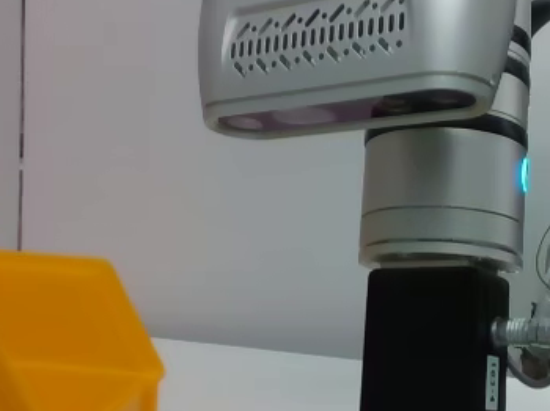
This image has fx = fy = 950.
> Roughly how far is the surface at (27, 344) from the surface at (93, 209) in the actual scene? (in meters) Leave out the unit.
0.324
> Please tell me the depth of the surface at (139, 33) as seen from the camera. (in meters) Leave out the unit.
0.833
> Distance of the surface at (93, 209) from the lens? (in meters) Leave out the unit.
0.856
